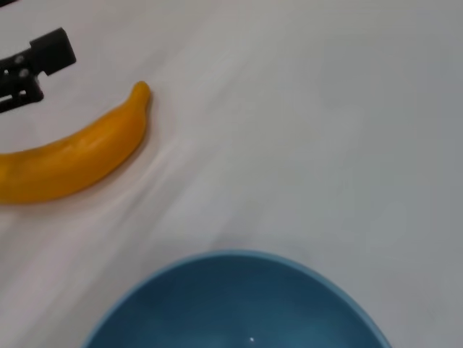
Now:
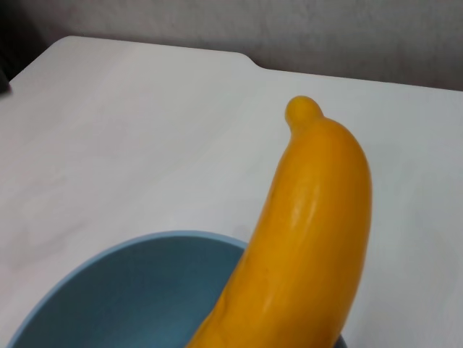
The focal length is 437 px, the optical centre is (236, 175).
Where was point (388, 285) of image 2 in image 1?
out of view
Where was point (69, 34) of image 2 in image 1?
out of view
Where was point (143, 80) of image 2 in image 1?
out of view
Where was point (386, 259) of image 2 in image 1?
out of view
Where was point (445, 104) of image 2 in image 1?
out of view
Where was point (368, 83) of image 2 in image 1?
out of view
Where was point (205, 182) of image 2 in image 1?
[269, 15]
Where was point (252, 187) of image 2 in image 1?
[330, 21]
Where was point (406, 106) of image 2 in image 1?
out of view
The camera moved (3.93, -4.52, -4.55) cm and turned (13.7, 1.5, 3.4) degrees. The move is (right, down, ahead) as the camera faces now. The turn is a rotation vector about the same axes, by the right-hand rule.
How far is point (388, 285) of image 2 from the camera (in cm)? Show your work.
Same point in image 1: out of view, so can't triangulate
Depth by eye ~ 28.2 cm
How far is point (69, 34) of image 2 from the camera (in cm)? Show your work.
Same point in image 1: out of view, so can't triangulate
Depth by eye ~ 72.1 cm
